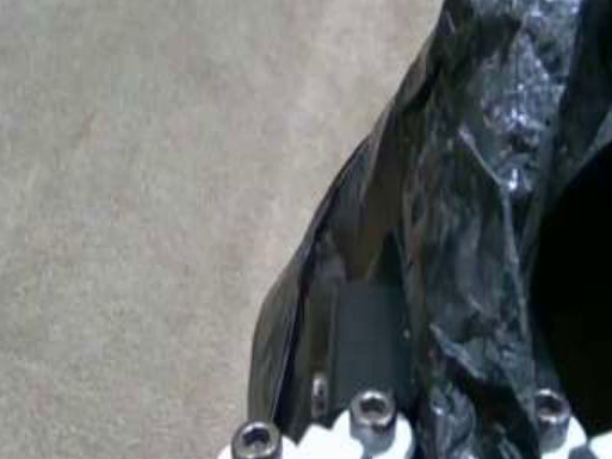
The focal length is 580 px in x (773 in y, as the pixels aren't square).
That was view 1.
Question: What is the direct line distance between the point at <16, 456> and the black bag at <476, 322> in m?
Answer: 0.395

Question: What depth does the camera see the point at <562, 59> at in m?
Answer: 0.102

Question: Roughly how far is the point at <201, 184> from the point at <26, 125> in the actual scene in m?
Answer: 0.147

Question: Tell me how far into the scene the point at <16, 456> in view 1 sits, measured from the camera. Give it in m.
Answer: 0.403

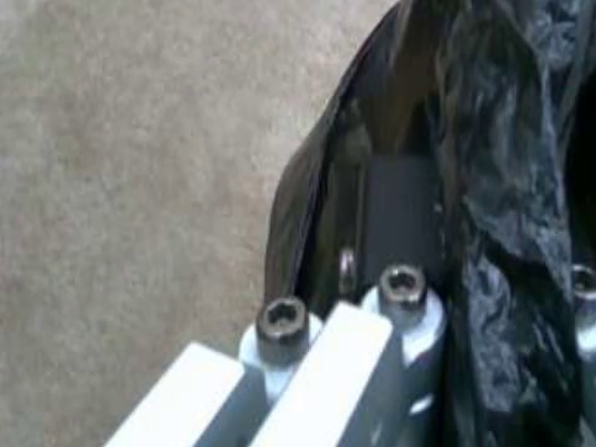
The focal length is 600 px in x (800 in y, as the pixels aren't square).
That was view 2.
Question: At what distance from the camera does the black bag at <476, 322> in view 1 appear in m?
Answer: 0.089

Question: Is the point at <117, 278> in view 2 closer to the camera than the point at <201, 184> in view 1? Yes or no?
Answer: Yes.

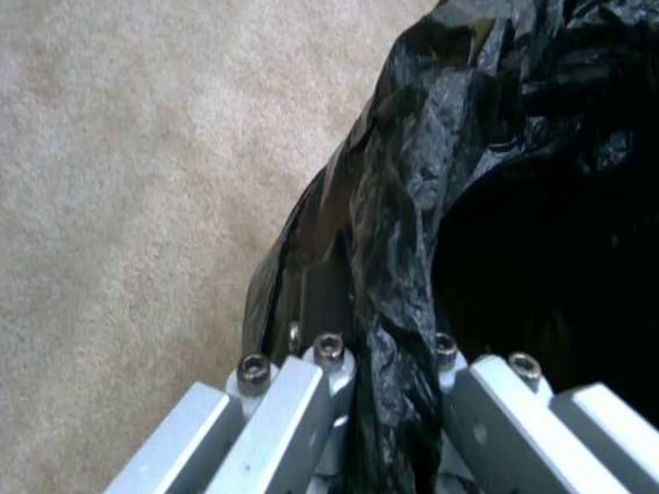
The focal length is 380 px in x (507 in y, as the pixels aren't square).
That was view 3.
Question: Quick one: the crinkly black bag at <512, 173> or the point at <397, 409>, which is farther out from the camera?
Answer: crinkly black bag at <512, 173>

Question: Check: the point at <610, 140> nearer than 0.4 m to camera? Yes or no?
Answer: Yes.

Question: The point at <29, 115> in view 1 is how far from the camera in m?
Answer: 0.532

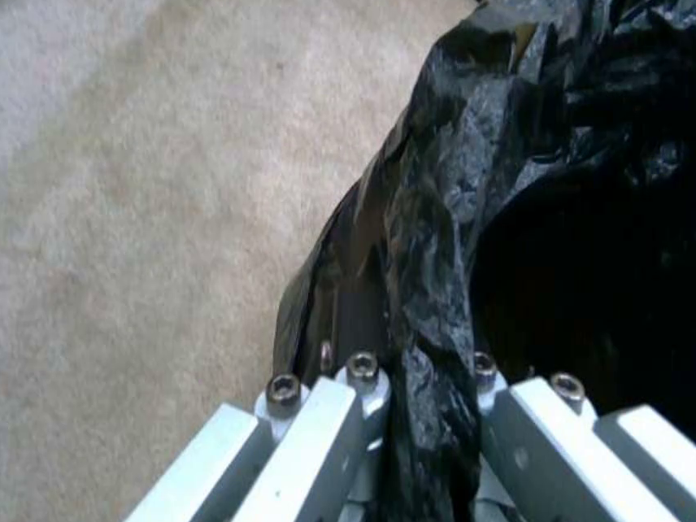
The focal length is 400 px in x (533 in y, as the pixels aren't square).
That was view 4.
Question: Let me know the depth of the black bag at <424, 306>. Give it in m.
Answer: 0.087

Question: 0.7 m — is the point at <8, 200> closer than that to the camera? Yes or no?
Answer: Yes.

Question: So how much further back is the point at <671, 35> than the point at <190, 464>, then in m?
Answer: 0.085

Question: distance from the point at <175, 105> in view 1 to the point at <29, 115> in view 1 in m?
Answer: 0.125

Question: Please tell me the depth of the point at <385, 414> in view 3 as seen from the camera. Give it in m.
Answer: 0.082

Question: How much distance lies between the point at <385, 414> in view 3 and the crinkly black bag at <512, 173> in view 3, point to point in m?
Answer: 0.139

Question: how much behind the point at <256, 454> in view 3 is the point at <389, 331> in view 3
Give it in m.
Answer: 0.021

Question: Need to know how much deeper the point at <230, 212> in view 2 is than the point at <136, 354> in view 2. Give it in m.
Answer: 0.072

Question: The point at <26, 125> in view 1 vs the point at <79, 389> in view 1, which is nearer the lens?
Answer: point at <79, 389> in view 1

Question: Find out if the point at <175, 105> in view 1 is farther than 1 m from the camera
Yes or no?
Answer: No.

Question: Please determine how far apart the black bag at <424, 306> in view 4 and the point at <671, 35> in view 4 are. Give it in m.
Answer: 0.150

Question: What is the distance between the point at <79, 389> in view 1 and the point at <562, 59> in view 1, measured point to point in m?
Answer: 0.407

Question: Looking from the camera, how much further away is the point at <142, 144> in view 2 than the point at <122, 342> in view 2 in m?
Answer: 0.066

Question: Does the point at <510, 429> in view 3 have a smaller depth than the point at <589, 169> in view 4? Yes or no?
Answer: Yes.

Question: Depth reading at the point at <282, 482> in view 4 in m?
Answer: 0.063

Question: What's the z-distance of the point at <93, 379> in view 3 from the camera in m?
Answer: 0.290

